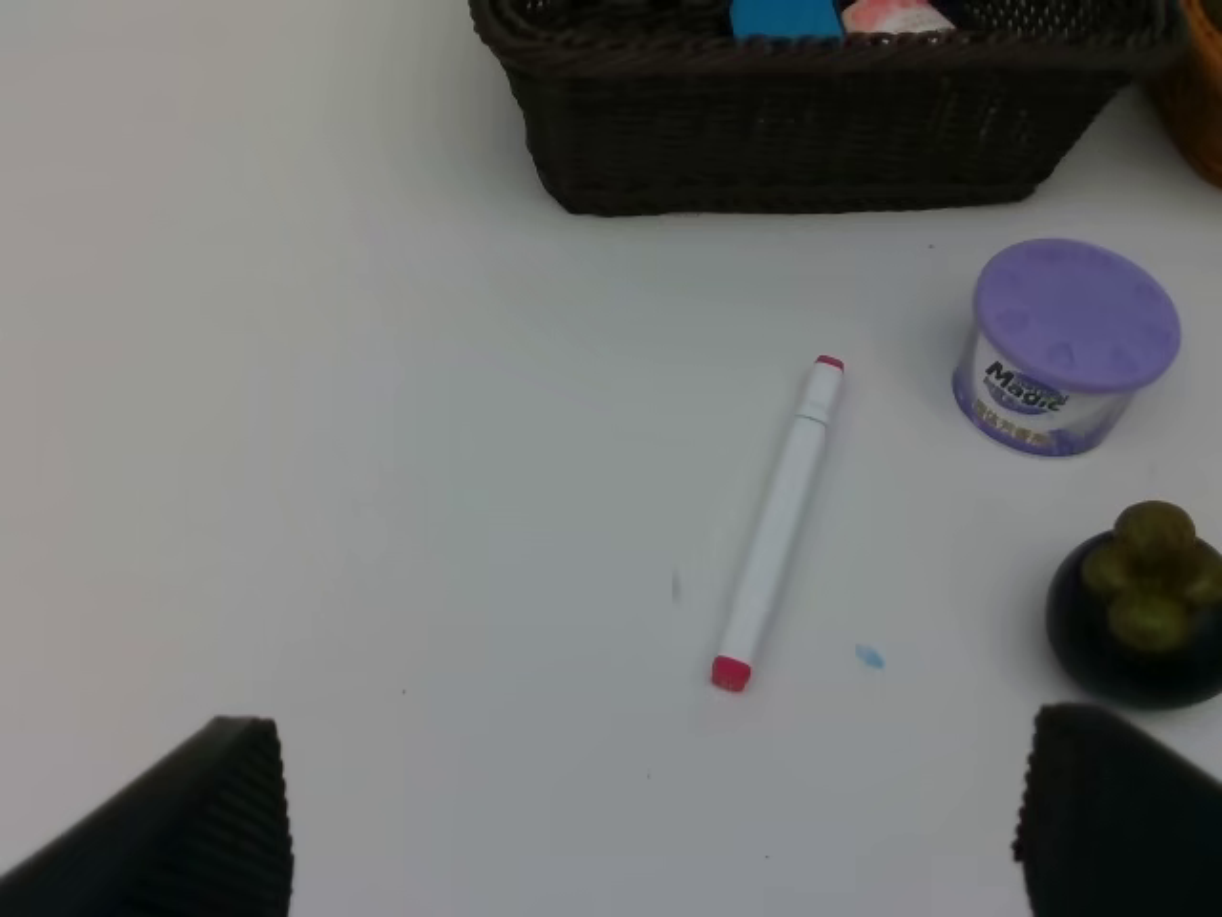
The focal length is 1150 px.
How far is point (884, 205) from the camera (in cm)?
56.2
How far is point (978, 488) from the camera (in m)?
0.470
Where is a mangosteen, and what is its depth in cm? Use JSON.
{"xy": [1140, 602], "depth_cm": 37.8}
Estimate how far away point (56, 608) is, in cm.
41.6
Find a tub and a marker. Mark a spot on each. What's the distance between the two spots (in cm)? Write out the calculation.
Tub: pixel (1068, 348), depth ≈ 44.2 cm
Marker: pixel (778, 526), depth ≈ 43.8 cm
Offset in the image plane ≈ 12.9 cm
Depth offset = 44.2 - 43.8 = 0.4 cm
Straight-line distance = √(offset in the image plane² + depth offset²) = √(12.9² + 0.4²) = 12.9 cm
